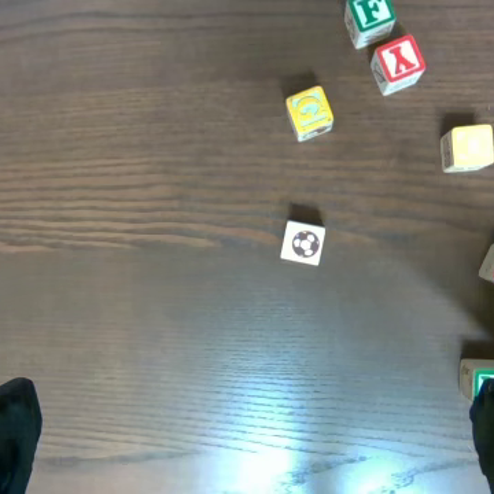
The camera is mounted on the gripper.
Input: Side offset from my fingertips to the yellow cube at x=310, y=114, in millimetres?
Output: right: 46 mm
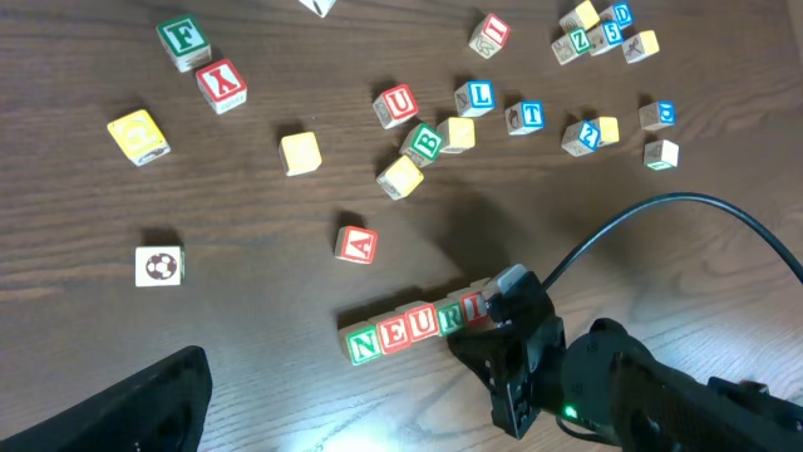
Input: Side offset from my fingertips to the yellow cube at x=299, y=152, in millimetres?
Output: left: 94 mm
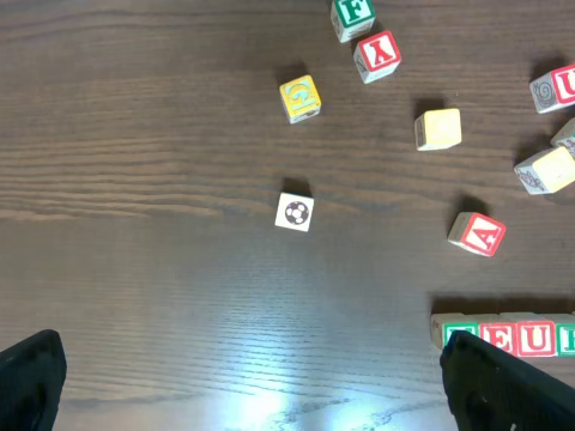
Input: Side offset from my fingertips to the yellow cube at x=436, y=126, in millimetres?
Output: right: 162 mm
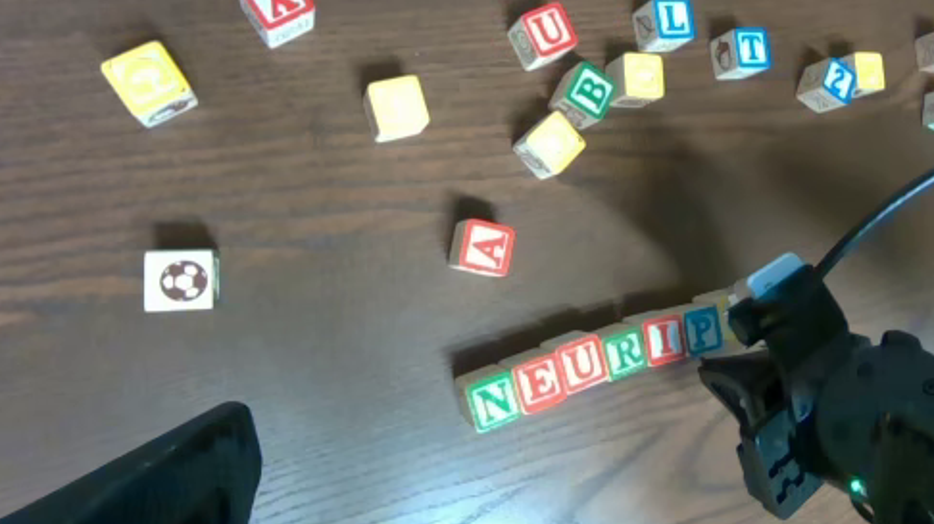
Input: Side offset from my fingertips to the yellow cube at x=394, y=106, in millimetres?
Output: left: 94 mm
